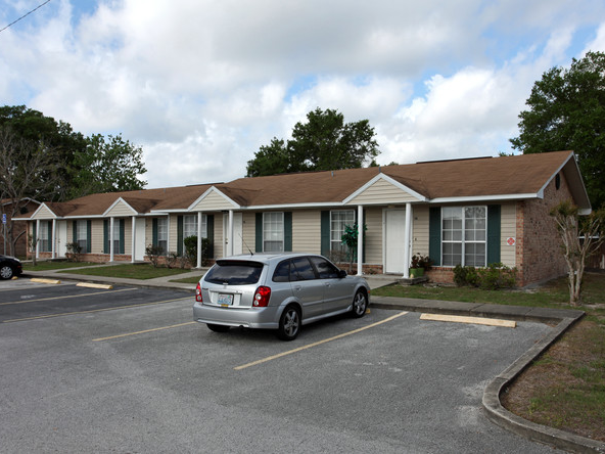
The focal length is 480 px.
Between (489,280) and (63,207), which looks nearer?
(489,280)

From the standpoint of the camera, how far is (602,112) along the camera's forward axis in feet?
86.5

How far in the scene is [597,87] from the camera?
107 feet

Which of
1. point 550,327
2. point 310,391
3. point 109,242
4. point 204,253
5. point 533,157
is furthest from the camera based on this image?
point 109,242

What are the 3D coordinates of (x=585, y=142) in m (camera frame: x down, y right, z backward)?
(-4.70, 15.75, -27.07)

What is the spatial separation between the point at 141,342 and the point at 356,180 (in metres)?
14.2

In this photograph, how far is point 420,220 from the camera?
16763mm

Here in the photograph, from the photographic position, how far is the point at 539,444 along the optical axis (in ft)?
13.9

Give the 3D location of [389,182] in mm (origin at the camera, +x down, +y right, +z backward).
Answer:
(-1497, 2943, -16338)

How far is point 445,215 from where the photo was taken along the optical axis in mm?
16281

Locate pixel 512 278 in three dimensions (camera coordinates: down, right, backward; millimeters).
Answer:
(1562, 6356, -14692)

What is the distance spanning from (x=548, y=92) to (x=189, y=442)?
3587 centimetres

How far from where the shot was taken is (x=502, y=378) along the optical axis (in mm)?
5683

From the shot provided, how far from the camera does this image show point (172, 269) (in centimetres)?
2179

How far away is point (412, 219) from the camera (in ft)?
55.6

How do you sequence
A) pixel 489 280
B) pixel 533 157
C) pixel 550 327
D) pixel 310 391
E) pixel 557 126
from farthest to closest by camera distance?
pixel 557 126
pixel 533 157
pixel 489 280
pixel 550 327
pixel 310 391

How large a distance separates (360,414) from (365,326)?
4642 millimetres

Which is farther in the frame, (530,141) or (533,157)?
(530,141)

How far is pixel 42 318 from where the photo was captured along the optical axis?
1063cm

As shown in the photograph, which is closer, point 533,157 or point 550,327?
point 550,327

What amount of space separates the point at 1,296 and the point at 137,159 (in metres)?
37.7

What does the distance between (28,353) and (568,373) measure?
7709 mm

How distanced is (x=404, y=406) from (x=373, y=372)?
1.24m
